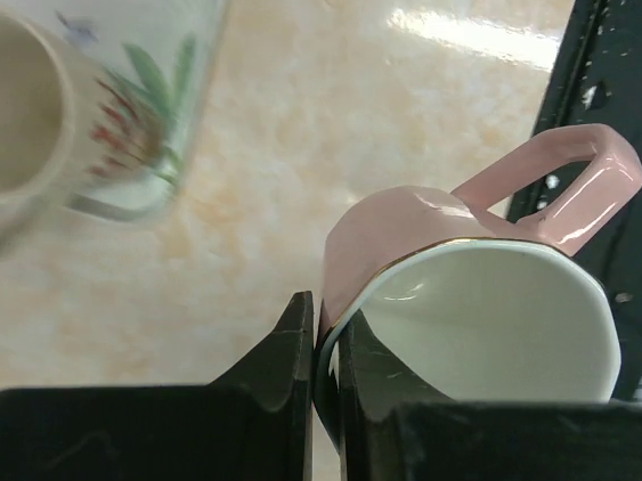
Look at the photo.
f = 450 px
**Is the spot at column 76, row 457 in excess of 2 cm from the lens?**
Yes.

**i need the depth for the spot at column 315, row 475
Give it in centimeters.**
~36.8 cm.

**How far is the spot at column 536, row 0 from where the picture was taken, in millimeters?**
~313 mm.

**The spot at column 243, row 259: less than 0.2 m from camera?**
No.

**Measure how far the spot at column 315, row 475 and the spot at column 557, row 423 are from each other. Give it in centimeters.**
~38.5 cm.

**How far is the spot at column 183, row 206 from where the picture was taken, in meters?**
~0.355 m.

